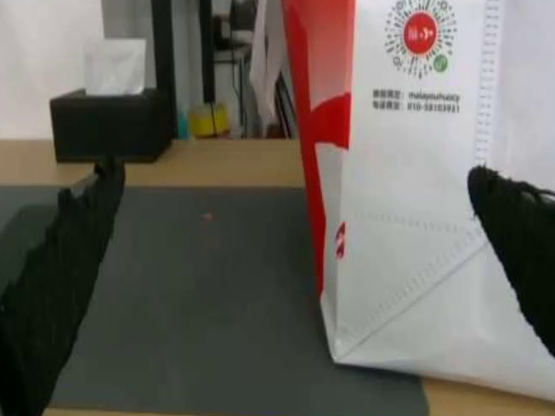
### Distance of point 236,282 from the lens? [inches]
About 17.6 inches from the camera.

### is the black tissue box at 107,119 nearer to camera compared to point 530,275
No.

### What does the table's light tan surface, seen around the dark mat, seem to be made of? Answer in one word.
Wood

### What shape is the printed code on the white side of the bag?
It is round, with dotted lines radiating from a red circle in the middle.

### Determine the distance from point 410,92 to point 62,222. [inches]
Close to 9.9 inches.

### how far away is point 530,275 from the black tissue box at 107,119
[inches]
Around 30.7 inches, point to point.

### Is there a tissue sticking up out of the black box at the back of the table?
Yes, a white one.

